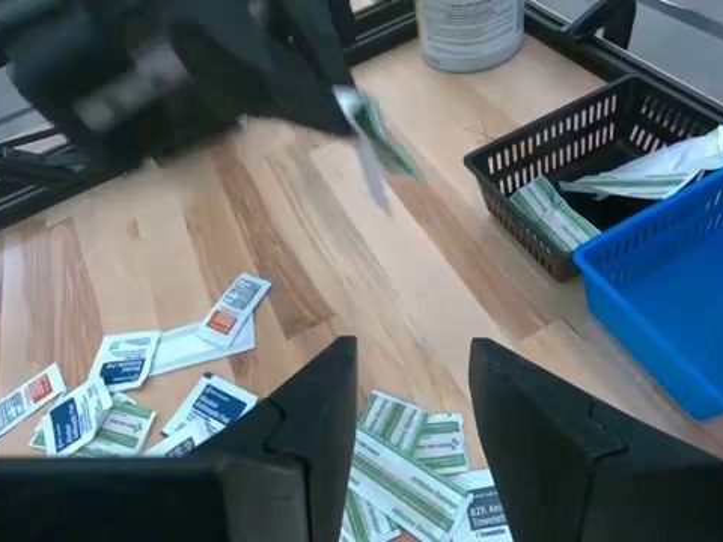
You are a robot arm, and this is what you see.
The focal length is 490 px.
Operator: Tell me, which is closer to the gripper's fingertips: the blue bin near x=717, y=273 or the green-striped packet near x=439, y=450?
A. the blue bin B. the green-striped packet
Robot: B
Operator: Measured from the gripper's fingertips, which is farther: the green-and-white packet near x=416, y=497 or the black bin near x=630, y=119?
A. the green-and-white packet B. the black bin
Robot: B
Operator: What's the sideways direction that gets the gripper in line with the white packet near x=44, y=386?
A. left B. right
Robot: A
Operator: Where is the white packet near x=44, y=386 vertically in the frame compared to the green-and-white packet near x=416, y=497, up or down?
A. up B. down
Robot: A
